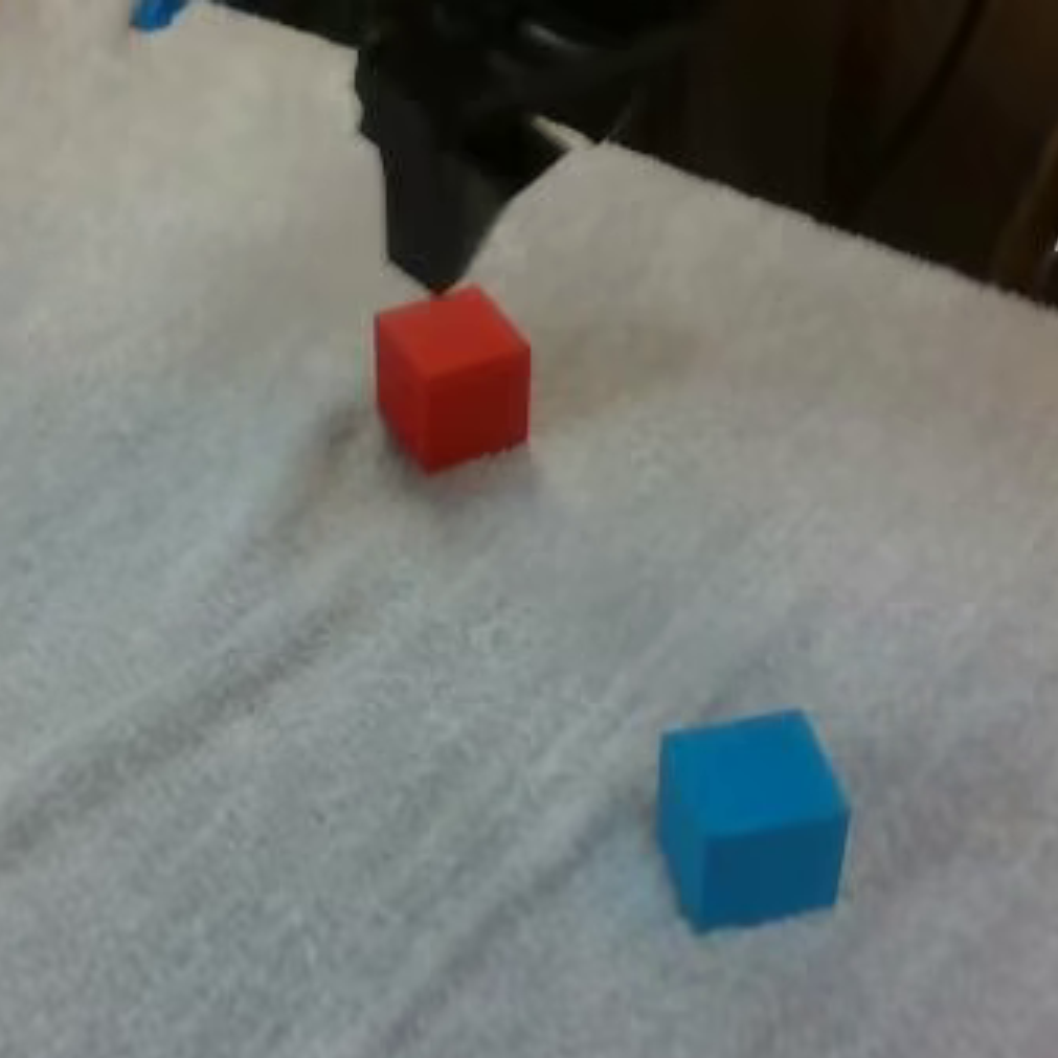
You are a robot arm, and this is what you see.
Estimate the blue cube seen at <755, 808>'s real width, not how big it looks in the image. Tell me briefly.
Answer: 0.053 m or so.
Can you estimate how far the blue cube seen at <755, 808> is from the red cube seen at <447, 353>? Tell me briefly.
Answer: Approximately 0.210 m.
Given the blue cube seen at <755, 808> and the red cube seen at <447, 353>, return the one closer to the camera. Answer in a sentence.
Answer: That would be the blue cube.
